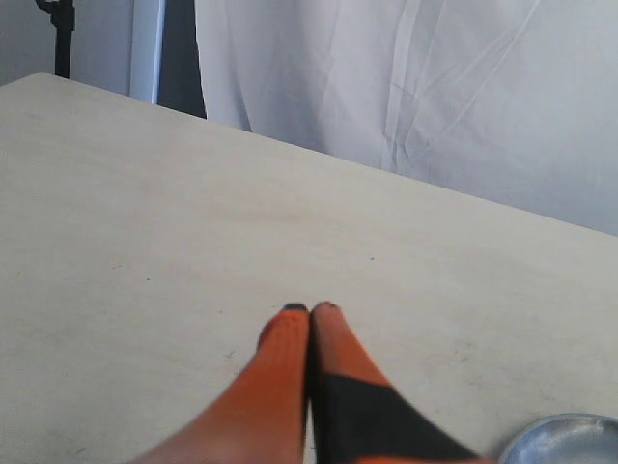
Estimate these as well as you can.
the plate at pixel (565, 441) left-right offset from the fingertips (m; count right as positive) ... +0.160
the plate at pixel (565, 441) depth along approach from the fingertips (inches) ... 5.1
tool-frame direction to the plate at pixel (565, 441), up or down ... down
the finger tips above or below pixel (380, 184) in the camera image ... below
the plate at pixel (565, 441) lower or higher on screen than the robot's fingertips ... lower
